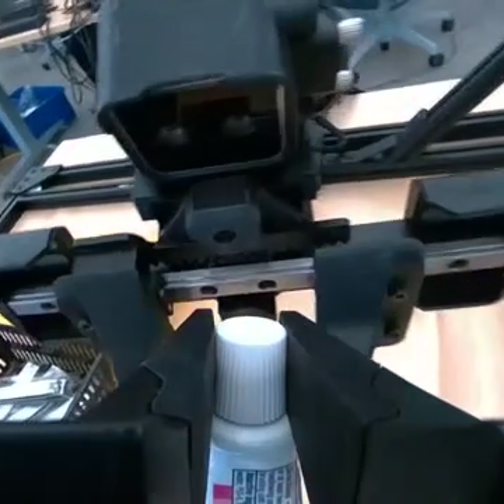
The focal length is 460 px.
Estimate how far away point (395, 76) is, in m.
2.171
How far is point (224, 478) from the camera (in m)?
0.090
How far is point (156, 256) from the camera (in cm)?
15.0
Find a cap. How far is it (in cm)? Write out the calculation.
Pixel: (251, 336)
Edges: (251, 317), (251, 424)
Size in the image = 424 - 317 = 107 px
True size ≈ 2.2 cm
Distance = focal length × true size / size in the image = 460 × 2.2 / 107 = 9.5 cm
